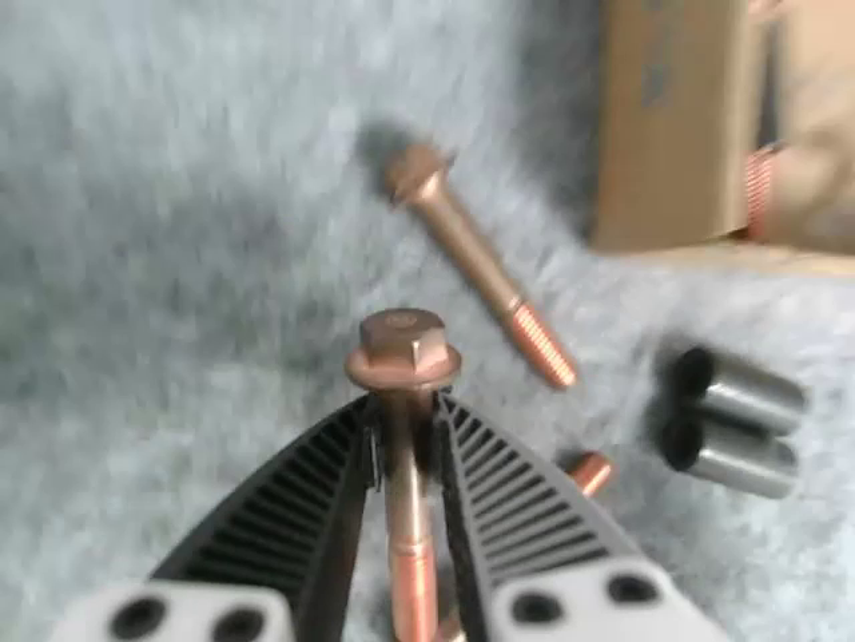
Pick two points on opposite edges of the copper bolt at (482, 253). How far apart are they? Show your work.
True span ≈ 7.3 cm
Edges: (400, 155), (574, 363)
Apparent span = √((574 - 400)² + (363 - 155)²) = 271 px
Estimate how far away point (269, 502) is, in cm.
9.4
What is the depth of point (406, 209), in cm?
15.7
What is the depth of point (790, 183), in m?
0.184
